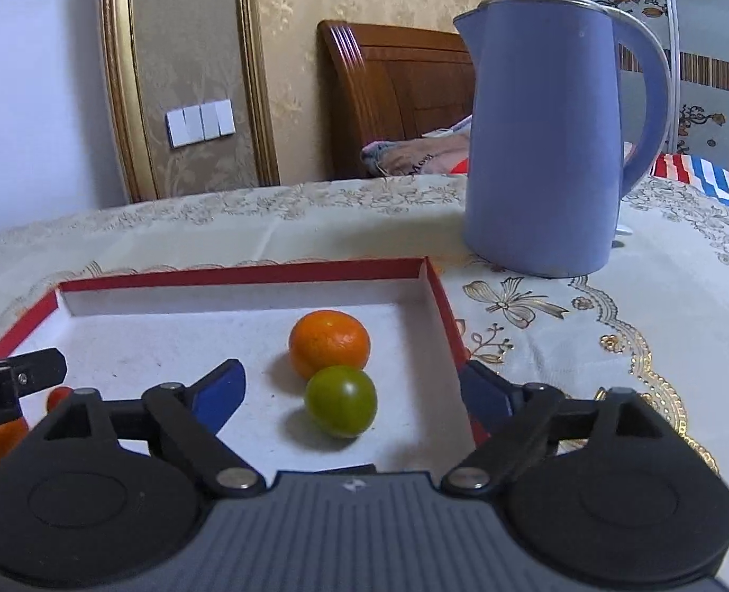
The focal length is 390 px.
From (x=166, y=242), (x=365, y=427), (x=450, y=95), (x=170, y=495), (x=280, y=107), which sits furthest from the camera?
(x=450, y=95)

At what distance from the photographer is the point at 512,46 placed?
24.2 cm

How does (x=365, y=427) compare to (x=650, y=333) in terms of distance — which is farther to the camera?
(x=650, y=333)

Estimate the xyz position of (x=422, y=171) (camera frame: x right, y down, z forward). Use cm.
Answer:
(14.8, -31.0, 94.4)

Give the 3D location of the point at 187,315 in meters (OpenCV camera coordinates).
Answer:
(-0.135, 0.017, 0.279)

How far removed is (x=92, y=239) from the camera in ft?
1.503

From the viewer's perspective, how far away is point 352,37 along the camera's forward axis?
1019mm

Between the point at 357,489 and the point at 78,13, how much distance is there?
1111 millimetres

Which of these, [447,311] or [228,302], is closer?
[447,311]

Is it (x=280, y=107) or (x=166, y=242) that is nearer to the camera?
(x=166, y=242)

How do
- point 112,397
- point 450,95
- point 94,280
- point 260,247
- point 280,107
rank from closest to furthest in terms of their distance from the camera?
point 112,397 → point 94,280 → point 260,247 → point 280,107 → point 450,95

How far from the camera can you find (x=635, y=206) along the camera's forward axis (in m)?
0.424

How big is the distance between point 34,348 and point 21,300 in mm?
150

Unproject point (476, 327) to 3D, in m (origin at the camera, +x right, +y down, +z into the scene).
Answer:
(0.074, 0.022, 0.252)

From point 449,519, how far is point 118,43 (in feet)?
3.250

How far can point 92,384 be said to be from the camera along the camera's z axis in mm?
217

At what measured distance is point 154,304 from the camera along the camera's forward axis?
0.918 ft

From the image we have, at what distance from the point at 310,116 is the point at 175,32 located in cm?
49.4

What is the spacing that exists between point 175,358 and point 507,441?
22.8 centimetres

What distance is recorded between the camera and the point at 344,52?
3.278 ft

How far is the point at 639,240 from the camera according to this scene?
342mm

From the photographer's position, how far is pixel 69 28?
0.572 metres

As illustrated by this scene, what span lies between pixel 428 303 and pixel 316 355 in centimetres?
9.2
